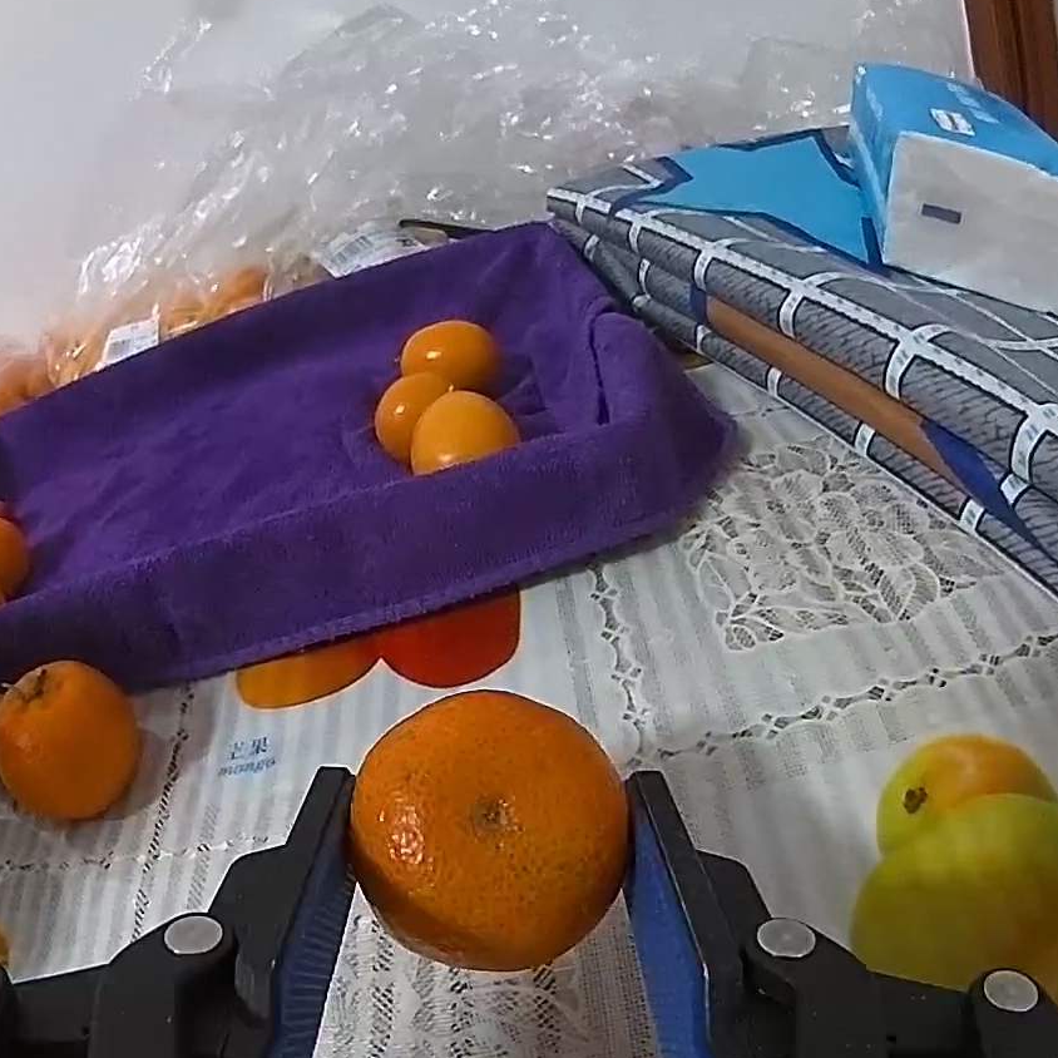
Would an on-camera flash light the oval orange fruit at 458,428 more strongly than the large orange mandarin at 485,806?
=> No.
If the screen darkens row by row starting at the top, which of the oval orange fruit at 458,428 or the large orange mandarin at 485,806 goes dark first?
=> The oval orange fruit.
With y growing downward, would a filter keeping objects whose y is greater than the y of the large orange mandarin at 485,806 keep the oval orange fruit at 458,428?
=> No.
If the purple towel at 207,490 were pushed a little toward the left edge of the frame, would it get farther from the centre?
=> Yes.
